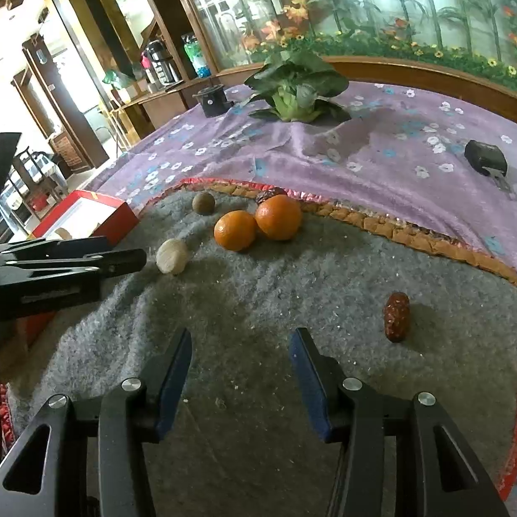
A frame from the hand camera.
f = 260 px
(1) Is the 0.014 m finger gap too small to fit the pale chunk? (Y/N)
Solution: Y
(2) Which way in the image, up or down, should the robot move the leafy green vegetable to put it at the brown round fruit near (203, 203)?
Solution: Down
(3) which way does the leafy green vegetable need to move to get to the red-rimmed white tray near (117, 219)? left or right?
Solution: Left
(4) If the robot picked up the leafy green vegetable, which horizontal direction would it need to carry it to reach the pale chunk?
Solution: Left
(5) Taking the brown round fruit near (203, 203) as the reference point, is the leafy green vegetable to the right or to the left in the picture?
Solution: Right
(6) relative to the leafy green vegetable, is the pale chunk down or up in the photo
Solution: Down
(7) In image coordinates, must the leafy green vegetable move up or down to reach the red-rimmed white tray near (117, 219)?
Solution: Down
